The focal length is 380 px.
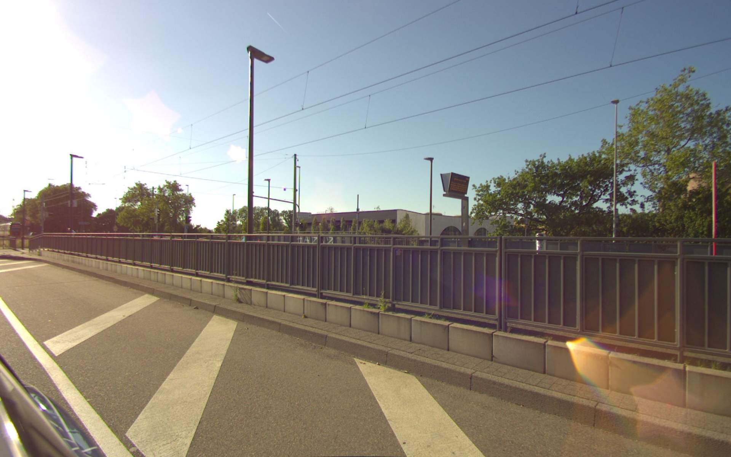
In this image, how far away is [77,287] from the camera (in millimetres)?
10084

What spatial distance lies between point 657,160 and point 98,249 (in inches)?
1251

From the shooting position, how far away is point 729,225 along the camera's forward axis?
2116cm

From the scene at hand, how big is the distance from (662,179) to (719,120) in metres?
3.87

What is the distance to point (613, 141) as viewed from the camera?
85.1ft

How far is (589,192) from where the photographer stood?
2641 centimetres

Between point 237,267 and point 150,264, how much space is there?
4.51 m

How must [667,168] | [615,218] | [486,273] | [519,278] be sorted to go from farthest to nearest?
[615,218] > [667,168] > [486,273] > [519,278]

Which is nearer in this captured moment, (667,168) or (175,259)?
(175,259)

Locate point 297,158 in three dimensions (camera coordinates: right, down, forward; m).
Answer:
(-8.10, -8.76, 49.69)

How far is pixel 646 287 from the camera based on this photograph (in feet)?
10.2

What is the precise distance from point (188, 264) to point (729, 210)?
2767 cm

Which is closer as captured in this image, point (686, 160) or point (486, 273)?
point (486, 273)

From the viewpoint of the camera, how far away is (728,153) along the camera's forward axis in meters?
20.3

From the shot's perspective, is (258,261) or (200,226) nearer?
(258,261)

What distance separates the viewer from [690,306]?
2.89 meters

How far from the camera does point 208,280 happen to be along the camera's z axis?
26.8 feet

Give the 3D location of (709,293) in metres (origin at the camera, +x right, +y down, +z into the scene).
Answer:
(2.62, 0.48, 2.84)

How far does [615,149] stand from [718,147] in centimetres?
555

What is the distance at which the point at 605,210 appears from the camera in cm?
2815

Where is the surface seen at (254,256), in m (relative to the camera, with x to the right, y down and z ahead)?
(-1.94, 0.53, 6.98)

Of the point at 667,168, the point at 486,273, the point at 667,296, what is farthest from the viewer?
the point at 667,168

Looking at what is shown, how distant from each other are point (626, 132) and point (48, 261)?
112 feet
